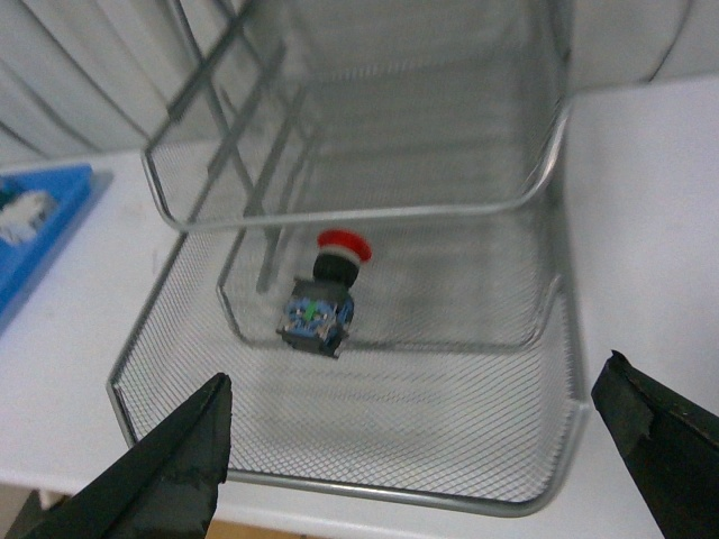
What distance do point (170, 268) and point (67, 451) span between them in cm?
23.4

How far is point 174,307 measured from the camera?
310mm

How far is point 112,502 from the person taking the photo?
6.4cm

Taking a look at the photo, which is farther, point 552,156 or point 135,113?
point 135,113

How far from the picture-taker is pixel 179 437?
77 mm

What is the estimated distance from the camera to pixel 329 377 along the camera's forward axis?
37.5 cm

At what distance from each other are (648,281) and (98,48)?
61.2cm

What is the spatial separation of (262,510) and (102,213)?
47.6 centimetres

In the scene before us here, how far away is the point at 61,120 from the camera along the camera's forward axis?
622mm

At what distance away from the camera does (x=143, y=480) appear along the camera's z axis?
6.8 centimetres

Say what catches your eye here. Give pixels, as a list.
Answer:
- rack (336, 490)

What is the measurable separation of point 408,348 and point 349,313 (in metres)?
0.113

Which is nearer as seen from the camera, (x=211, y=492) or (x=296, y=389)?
(x=211, y=492)

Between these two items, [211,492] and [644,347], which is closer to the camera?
[211,492]

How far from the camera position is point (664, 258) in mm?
356

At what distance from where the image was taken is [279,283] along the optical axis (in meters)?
0.439

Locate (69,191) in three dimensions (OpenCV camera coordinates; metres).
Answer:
(-0.415, -0.119, 0.632)

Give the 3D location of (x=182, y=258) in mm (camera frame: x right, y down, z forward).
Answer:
(-128, -12, 323)
